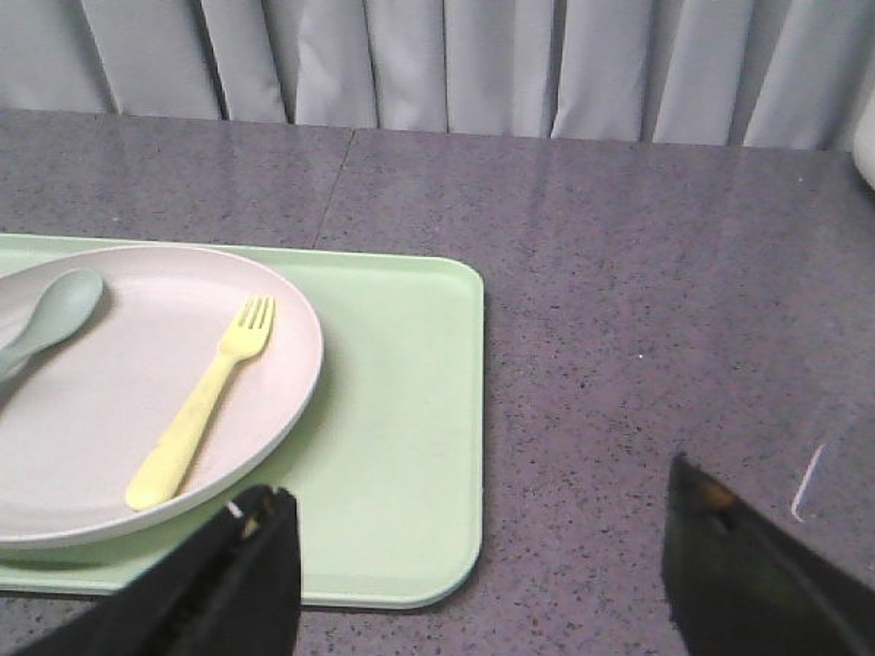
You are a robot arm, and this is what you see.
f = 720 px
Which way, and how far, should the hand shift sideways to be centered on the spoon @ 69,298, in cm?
24.5 cm left

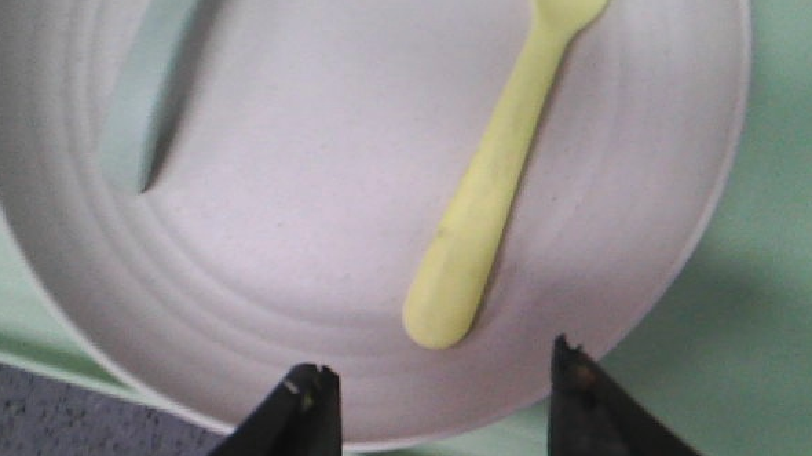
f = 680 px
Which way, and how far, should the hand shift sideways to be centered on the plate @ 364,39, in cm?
2.5 cm left

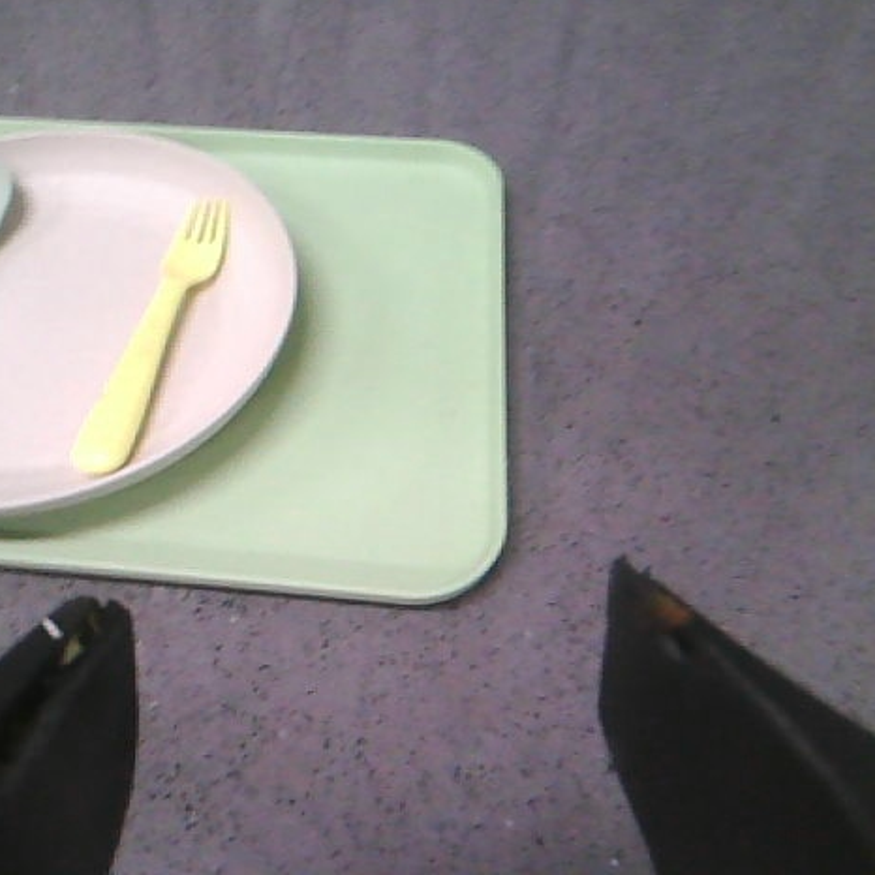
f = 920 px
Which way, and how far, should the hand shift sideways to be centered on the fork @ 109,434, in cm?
9.7 cm left

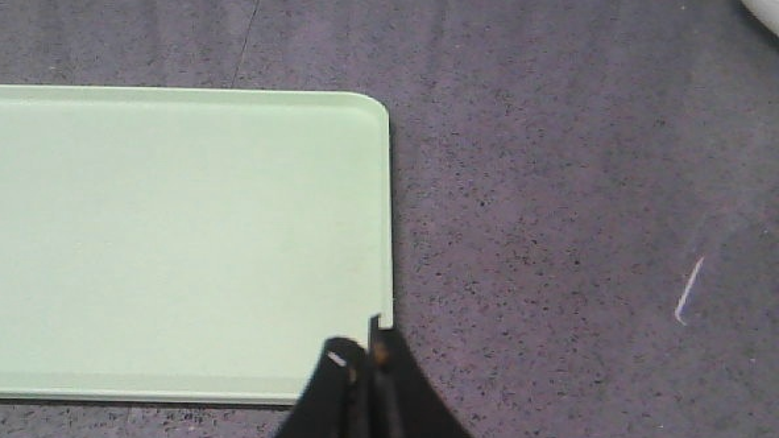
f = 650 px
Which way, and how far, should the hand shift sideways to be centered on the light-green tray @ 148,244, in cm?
12.7 cm left

